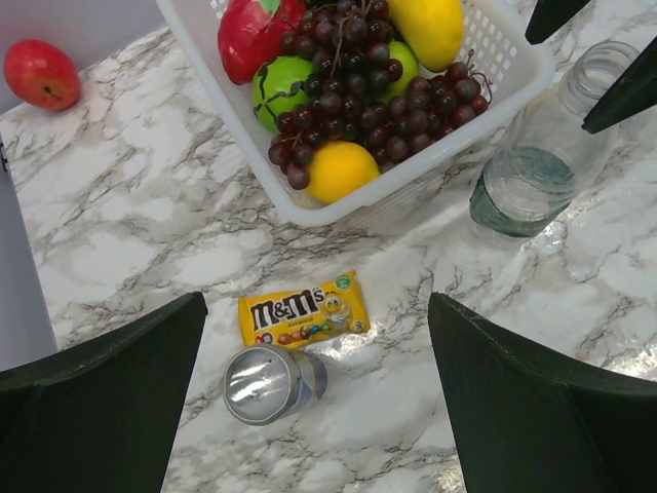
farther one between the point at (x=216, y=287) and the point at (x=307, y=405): The point at (x=216, y=287)
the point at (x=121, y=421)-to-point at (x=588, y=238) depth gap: 29 cm
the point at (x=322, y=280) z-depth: 41 cm
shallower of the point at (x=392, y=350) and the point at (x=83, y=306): The point at (x=392, y=350)
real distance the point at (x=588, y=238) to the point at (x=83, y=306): 54 cm
